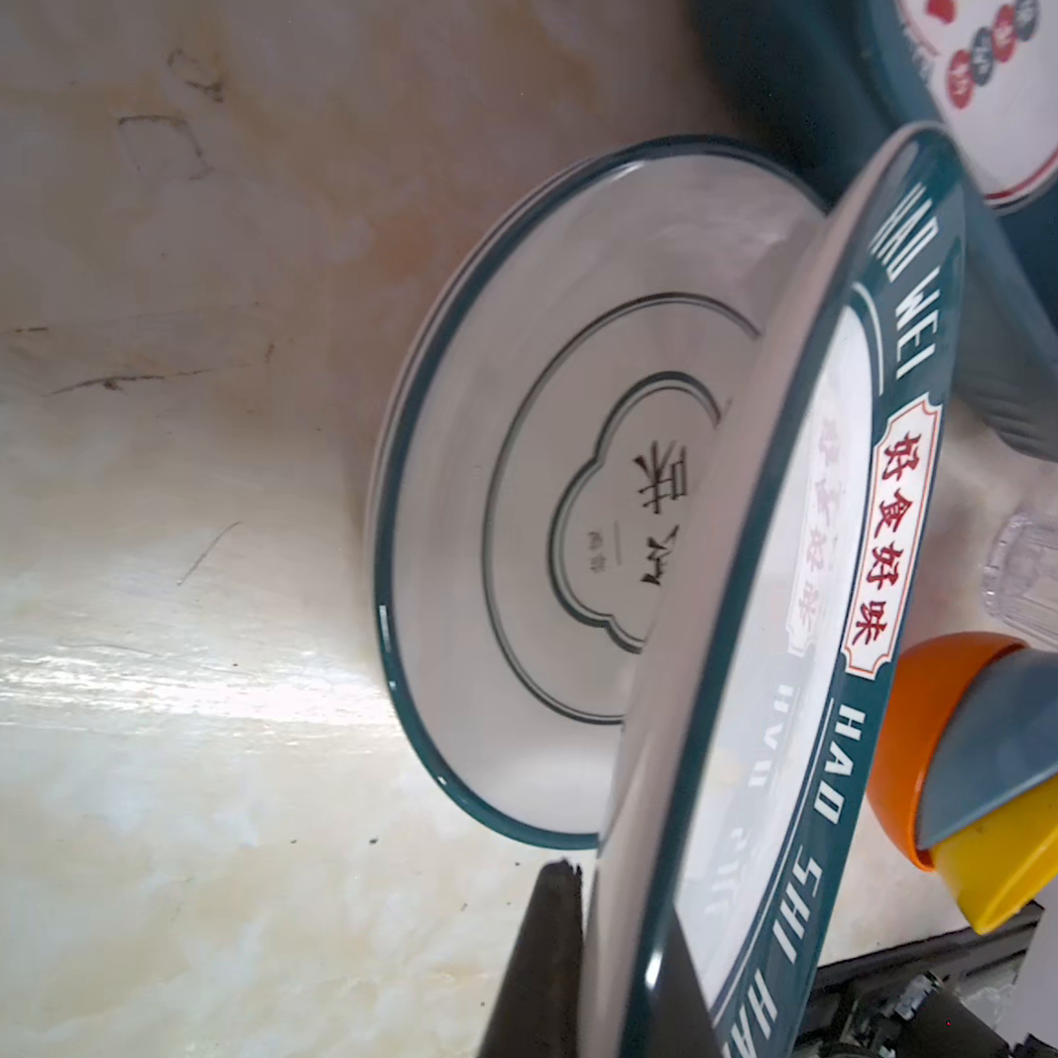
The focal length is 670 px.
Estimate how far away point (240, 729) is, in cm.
16.7
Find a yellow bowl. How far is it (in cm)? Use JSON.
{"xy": [1019, 844], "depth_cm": 25.7}
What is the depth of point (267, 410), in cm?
15.2
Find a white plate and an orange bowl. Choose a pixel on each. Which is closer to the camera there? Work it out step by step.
White plate: pixel (583, 353), depth ≈ 18.7 cm
Orange bowl: pixel (940, 666), depth ≈ 30.6 cm
Compare the depths: 18.7 < 30.6
Closer to the camera: white plate
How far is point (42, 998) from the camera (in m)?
0.16
